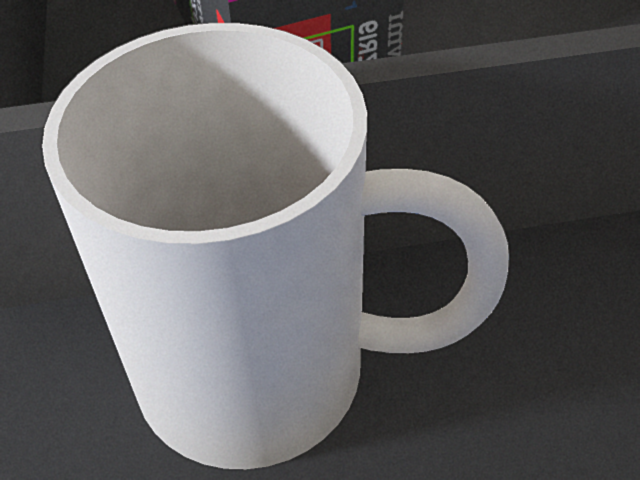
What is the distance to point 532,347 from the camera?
261 mm

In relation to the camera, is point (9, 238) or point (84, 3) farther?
point (84, 3)

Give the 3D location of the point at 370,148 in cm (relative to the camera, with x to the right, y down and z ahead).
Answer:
(1.5, -2.8, 24.9)

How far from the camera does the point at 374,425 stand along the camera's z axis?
245 millimetres

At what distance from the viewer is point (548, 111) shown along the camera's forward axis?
0.822 feet

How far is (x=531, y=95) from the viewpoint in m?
0.244

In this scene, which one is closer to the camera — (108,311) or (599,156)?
(108,311)

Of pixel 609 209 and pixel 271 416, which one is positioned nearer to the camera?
pixel 271 416

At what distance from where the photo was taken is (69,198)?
167 mm

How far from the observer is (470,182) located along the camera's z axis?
0.883 ft

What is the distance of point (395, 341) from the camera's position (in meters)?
0.232

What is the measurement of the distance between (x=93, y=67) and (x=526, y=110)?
0.128 metres

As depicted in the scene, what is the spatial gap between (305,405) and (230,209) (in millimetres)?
67

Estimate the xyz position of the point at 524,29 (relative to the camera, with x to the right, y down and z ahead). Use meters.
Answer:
(0.090, -0.092, 0.362)

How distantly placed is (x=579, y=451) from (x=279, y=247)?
4.91 inches

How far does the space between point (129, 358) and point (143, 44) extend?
0.078 meters

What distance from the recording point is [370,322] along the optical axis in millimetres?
233
